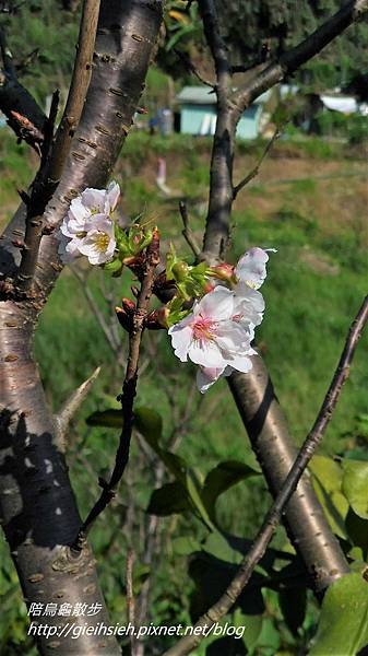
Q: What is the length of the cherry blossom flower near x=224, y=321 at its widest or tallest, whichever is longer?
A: It's about 2.4 inches long.
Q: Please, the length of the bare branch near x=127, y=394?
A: I make the bare branch near x=127, y=394 about 5.0 inches.
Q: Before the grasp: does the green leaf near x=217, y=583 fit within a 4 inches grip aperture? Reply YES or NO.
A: YES
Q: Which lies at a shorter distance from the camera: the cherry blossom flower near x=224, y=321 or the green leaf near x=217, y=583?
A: That would be the cherry blossom flower.
